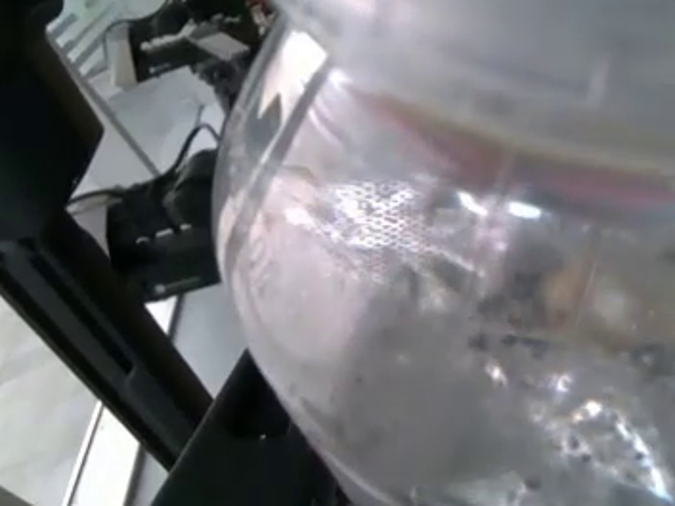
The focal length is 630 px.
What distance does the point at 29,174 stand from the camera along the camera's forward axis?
10.44 inches

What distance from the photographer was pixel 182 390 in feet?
1.14

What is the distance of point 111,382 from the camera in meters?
0.33

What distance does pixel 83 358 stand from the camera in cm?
32.1

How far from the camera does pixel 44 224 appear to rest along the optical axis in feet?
0.91

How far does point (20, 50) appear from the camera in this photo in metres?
0.25

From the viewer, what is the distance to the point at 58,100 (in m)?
0.27
